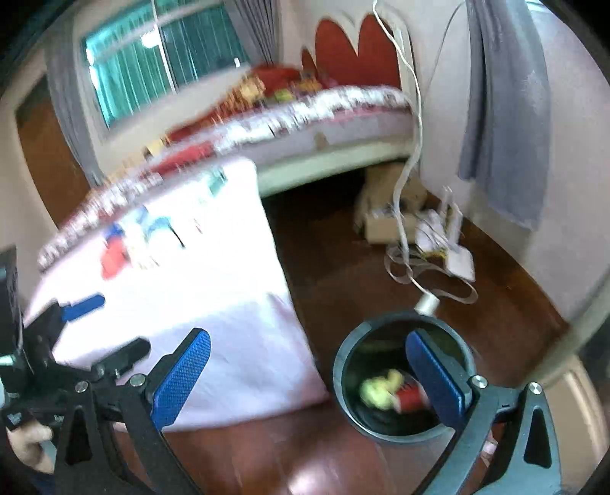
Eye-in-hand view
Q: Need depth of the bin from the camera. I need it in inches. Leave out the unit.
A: 14.3
